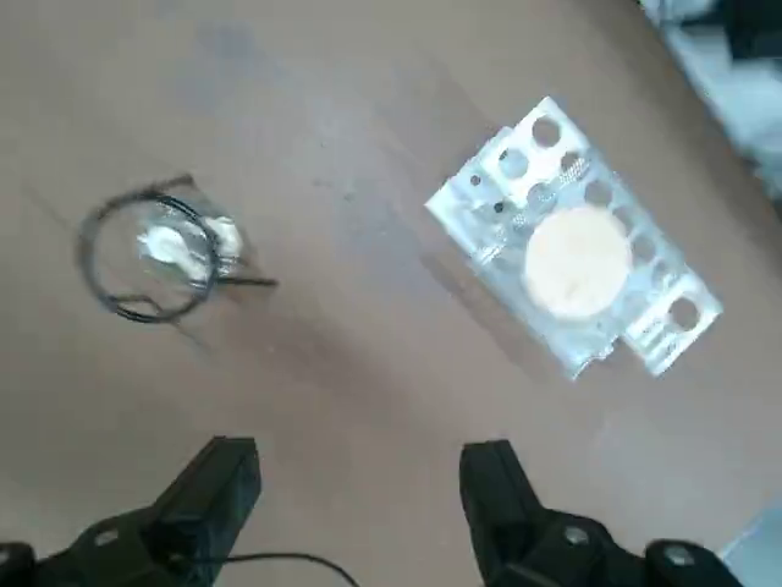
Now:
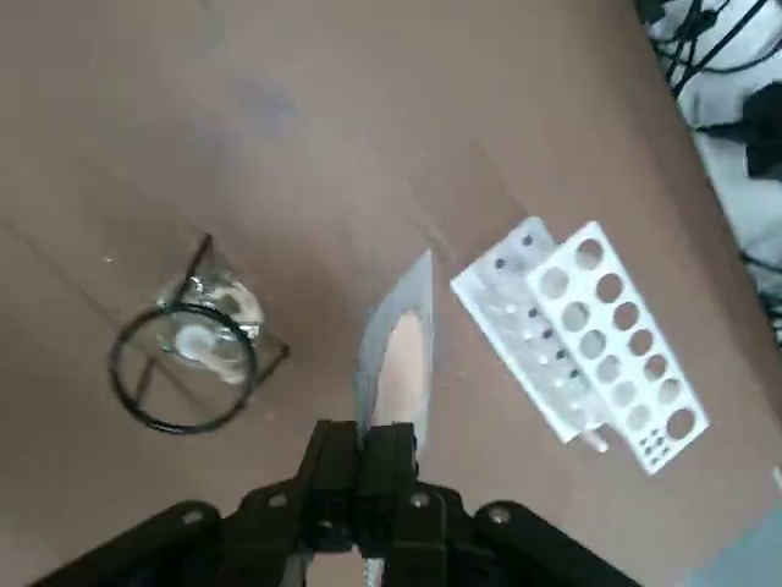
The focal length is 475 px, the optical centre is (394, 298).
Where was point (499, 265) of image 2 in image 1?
[474, 182]
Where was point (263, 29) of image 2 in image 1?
out of view
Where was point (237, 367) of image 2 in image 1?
[202, 263]
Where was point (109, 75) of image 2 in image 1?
[88, 38]
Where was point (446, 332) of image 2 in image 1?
[430, 255]
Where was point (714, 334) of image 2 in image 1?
[726, 240]
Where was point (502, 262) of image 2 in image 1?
[478, 178]
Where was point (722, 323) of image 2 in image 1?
[734, 227]
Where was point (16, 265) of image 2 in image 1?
[22, 220]
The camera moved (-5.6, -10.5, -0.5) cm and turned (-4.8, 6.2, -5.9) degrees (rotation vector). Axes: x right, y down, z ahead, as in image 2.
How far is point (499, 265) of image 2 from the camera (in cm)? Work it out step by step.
Match in image 1: (474, 182)
Lens distortion: small
Corrected for the turn = (474, 182) rotated by (4.8, -6.2, 5.9) degrees = (437, 147)
Shift in y = 147 − 265 = -118 px
Pixels from centre = 147 − 298 = -151 px
Depth = (focal length × move down − pixels from centre × move ahead) / shift = (475 × (-10.5) − (-151) × (-0.5)) / (-118) = (-4987.5 − 75.5) / (-118) = -5063 / (-118) = 42.9 cm
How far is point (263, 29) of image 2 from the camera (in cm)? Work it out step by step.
Match in image 1: out of view, so can't triangulate
Estimated depth ≈ 34.9 cm
